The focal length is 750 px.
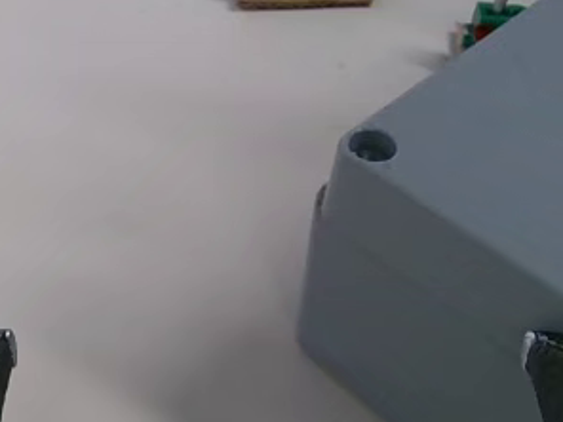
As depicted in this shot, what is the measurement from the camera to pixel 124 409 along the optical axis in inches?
6.06

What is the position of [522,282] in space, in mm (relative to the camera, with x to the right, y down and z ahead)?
(34, 10, 110)

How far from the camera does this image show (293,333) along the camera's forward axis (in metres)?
0.17

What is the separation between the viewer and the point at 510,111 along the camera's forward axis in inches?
5.26

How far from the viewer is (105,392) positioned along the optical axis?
15.6 centimetres

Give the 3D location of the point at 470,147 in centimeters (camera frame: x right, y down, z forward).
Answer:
(3.0, -1.0, 12.6)

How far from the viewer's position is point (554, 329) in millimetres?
110

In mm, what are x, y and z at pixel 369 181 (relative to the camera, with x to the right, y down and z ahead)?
(14, -4, 121)

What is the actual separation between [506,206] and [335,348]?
0.162ft

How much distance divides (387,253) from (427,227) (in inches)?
0.43

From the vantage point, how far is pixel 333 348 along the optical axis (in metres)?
0.15

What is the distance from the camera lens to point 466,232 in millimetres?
114

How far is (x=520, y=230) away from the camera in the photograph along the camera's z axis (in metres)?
0.11

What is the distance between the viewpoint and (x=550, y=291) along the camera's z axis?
0.354ft

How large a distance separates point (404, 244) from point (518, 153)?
0.92 inches

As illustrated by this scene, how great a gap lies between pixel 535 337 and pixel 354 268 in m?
0.03

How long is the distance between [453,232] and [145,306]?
0.269 ft
